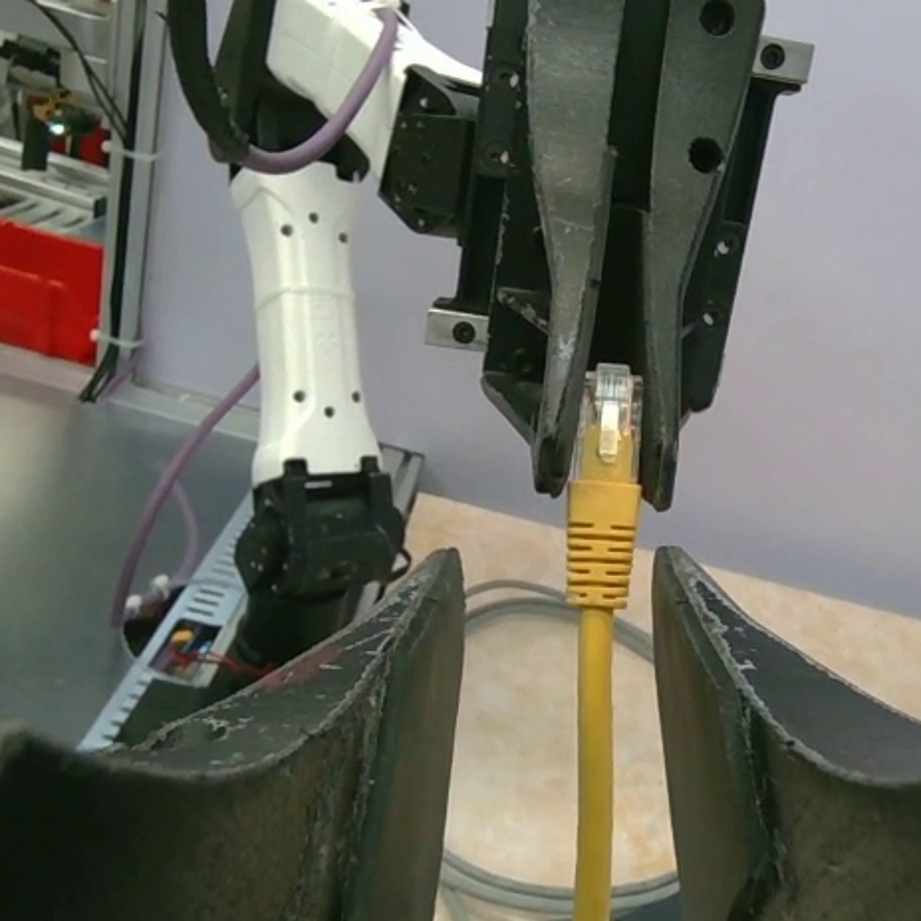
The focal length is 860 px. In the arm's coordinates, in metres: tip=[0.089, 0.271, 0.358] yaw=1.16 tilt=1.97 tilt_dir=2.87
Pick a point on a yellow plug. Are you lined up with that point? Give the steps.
Yellow plug: pixel (604, 493)
Spot straight below the gripper: (561, 569)
Error right in the picture ≈ 0.003 m
Error up in the picture ≈ 0.005 m
Picture right, in the arm's axes = (cos(yaw), sin(yaw)) = (cos(1.16), sin(1.16)) = (0.399, 0.917)
Picture up, in the arm's axes = (-sin(yaw), cos(yaw)) = (-0.917, 0.399)
Move = error right · picture right + error up · picture up = 0.003 · (0.399, 0.917) + 0.005 · (-0.917, 0.399) = (-0.003, 0.005) m
New position = tip + move = (0.089, 0.271) + (-0.003, 0.005) = (0.086, 0.276) m
Length of the move = √((-0.003)² + 0.005²) = 0.006 m
Lined up (within 0.02 m)? 0.006 < 0.02, so yes
